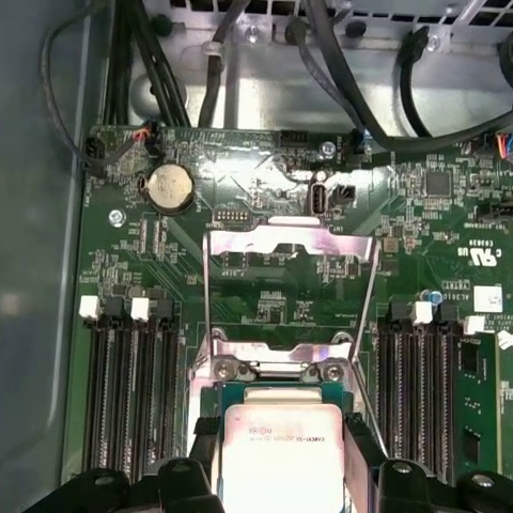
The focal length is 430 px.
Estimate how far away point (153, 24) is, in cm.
21.5
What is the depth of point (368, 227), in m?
0.193
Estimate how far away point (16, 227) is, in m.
0.142
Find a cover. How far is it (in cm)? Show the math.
Position in the image: (286, 232)
Opposite edges: (209, 238), (370, 245)
Size in the image = sqrt((370 - 209)**2 + (245 - 238)**2) = 161 px
Physical size ~ 5.6 cm
Depth = focal length * physical size / size in the image = 430 * 5.6 / 161 = 15.0 cm
